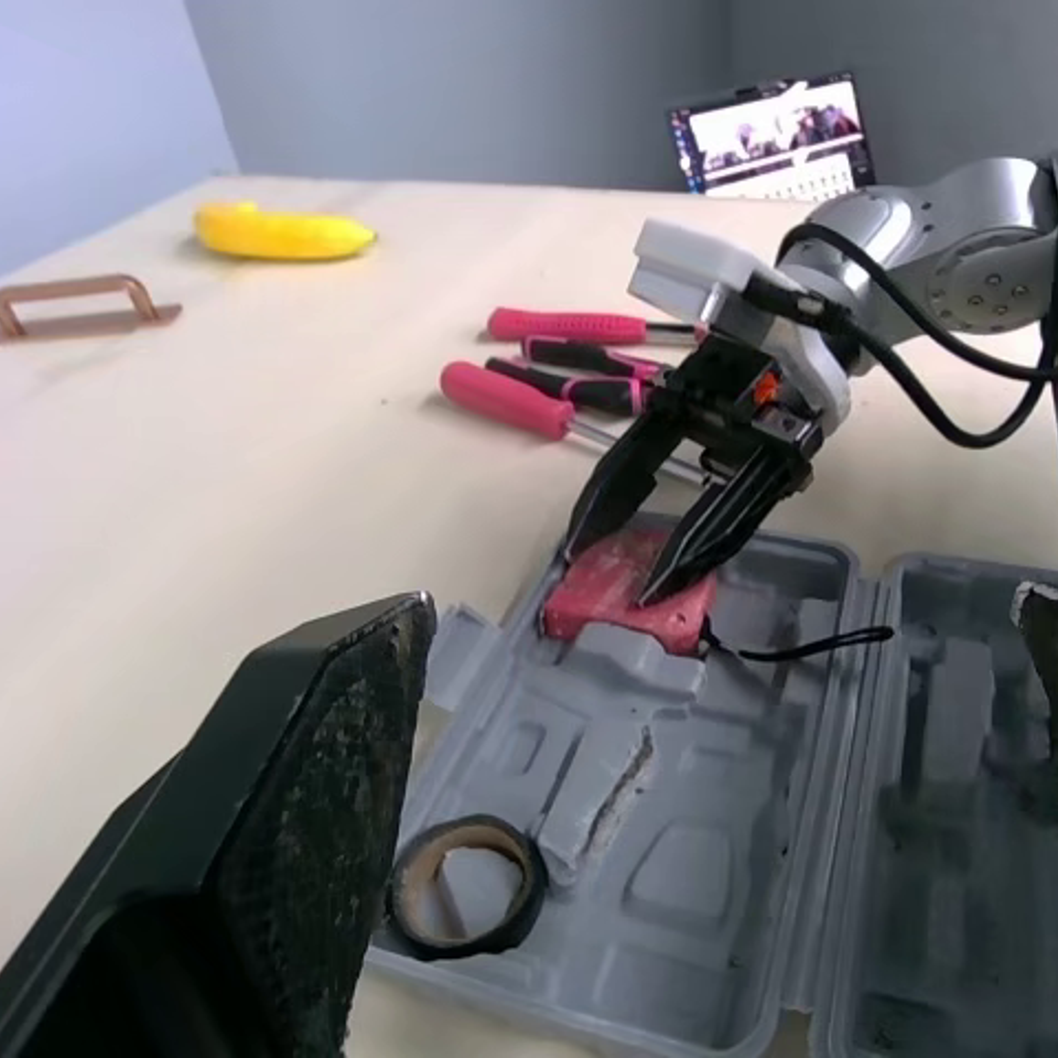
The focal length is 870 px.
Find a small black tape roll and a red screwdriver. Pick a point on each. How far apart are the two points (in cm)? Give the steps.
Small black tape roll: at (477, 832), depth ≈ 25.0 cm
Red screwdriver: at (492, 395), depth ≈ 46.5 cm
Gap in the image plane ≈ 16.4 cm
Depth gap = 46.5 − 25.0 = 21.5 cm
Straight-line distance = √(gap in the image plane² + depth gap²) = √(16.4² + 21.5²) = 27.0 cm
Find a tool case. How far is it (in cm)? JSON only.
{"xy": [838, 836], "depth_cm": 24.2}
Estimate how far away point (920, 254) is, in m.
0.323
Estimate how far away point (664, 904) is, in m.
0.235
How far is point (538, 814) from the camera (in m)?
0.259
